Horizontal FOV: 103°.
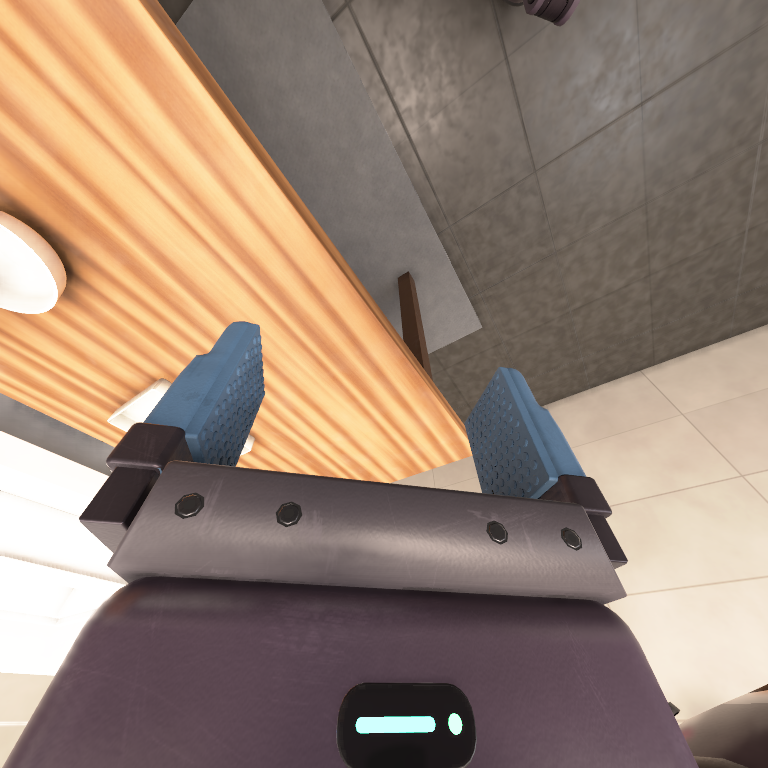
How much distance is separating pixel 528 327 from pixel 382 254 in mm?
739

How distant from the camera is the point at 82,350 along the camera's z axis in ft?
1.46

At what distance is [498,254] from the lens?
3.792ft

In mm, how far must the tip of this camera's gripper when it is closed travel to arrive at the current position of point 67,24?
381

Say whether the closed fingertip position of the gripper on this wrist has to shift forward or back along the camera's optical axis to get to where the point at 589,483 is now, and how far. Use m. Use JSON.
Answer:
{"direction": "back", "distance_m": 0.044}

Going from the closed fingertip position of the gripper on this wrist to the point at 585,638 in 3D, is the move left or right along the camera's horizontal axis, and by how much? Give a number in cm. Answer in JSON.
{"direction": "right", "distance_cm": 3.8}

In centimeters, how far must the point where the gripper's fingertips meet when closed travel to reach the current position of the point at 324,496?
7.4

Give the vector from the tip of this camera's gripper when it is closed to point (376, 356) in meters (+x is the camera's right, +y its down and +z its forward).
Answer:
(-0.008, -0.040, 0.323)

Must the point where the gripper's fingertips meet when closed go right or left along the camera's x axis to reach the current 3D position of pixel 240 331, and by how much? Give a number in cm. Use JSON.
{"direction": "left", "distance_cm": 4.7}

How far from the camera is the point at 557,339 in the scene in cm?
142.0

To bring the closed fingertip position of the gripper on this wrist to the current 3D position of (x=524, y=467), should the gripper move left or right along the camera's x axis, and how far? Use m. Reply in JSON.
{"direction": "right", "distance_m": 0.049}

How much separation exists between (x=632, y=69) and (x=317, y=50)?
847mm

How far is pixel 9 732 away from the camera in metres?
1.03

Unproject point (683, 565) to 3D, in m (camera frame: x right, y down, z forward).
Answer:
(1.038, 0.629, 1.053)

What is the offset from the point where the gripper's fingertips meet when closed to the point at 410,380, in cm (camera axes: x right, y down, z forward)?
(4.5, -0.4, 35.6)

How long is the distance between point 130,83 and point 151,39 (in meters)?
0.04

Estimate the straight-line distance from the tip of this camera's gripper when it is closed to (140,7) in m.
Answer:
0.35

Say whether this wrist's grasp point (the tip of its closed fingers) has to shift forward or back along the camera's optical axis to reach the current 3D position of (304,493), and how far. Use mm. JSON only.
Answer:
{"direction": "back", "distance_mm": 70}

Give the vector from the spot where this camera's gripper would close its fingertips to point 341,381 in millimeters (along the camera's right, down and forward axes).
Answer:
(-65, -3, 357)

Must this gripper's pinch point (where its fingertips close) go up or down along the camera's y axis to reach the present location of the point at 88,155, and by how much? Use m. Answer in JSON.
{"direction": "up", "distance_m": 0.216}
